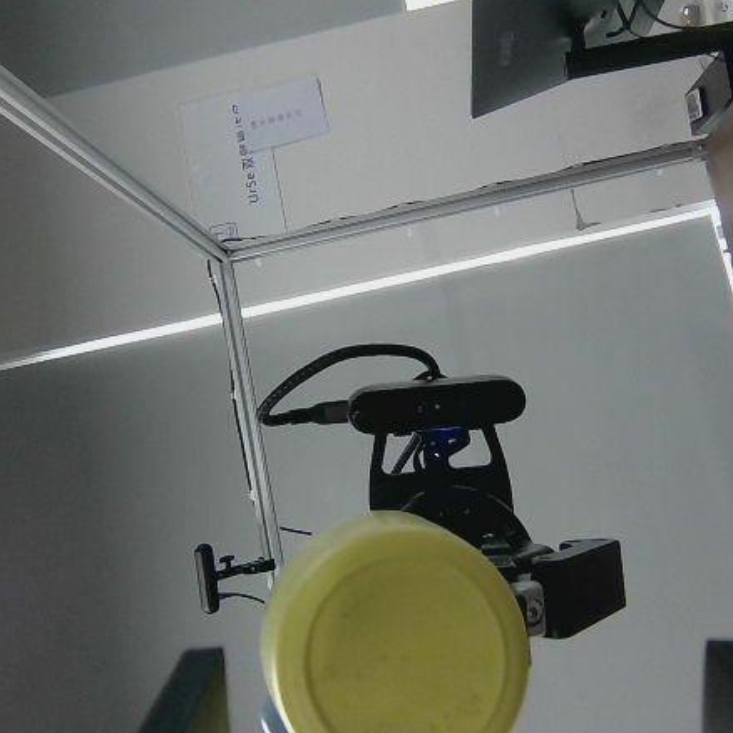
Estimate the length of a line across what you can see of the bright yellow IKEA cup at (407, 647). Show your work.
Real size: about 7.0 cm
Edge pixels: (261, 647), (527, 647)
Size in the image = 527 - 261 = 266 px
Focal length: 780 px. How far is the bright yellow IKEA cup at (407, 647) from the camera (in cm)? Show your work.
Depth = focal length * real size / size in the image = 780 * 7.0 / 266 = 20.5 cm
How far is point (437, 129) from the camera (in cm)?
267.3
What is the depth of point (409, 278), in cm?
255.7
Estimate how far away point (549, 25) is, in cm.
119.2
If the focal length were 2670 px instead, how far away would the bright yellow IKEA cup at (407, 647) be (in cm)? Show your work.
Depth = focal length * real size / size in the image = 2670 * 7.0 / 266 = 70.3 cm
